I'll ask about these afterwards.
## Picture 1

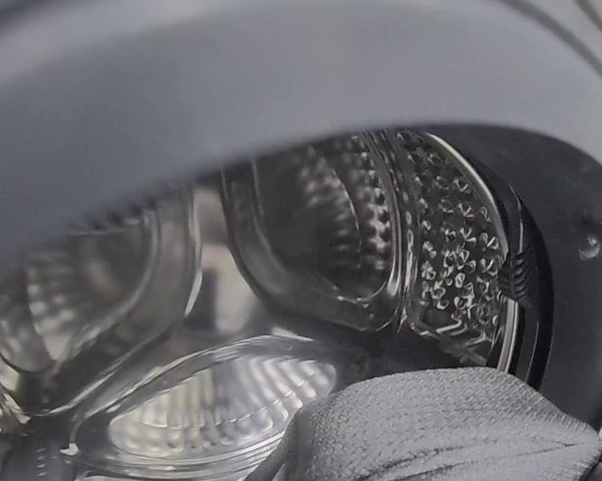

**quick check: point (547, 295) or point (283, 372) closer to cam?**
point (547, 295)

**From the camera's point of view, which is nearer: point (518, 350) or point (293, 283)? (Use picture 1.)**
point (518, 350)

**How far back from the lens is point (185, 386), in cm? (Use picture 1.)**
35.1

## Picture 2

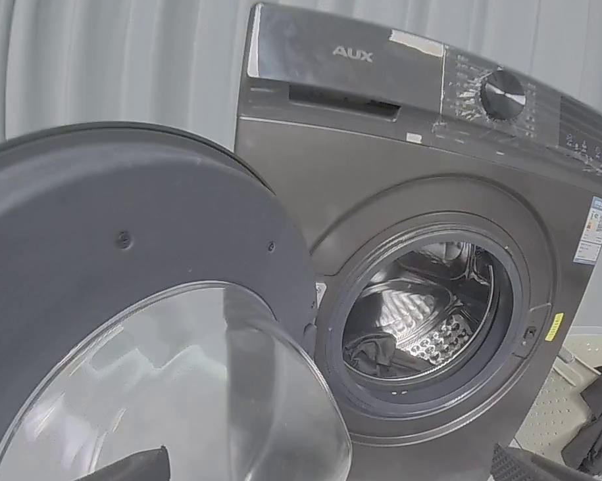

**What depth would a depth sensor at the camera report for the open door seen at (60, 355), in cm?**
12.6

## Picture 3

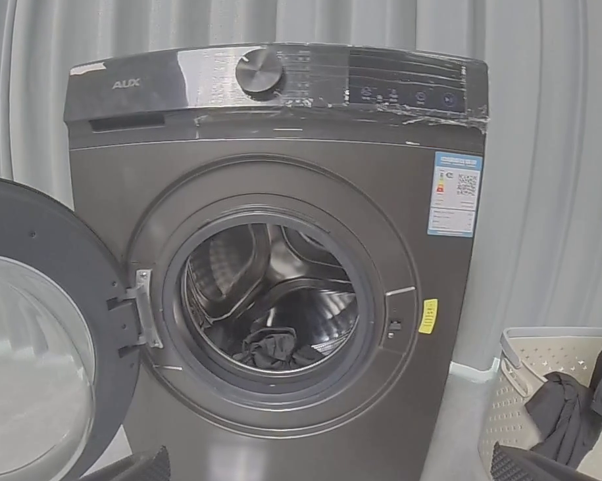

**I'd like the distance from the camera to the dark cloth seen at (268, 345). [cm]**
69.8

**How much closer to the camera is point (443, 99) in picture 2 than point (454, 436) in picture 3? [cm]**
44.0

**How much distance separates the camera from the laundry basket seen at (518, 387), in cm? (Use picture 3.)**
57.5

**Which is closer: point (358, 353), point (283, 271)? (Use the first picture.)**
point (283, 271)

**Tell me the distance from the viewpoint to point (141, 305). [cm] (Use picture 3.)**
51.2

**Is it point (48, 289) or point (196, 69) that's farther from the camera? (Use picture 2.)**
point (196, 69)

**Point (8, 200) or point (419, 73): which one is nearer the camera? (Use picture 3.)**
point (8, 200)

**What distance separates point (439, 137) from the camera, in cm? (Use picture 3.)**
41.8

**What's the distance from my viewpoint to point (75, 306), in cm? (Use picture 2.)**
13.0

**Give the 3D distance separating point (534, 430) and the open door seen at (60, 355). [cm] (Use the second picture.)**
107.6

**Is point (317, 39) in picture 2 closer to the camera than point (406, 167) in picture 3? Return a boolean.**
true

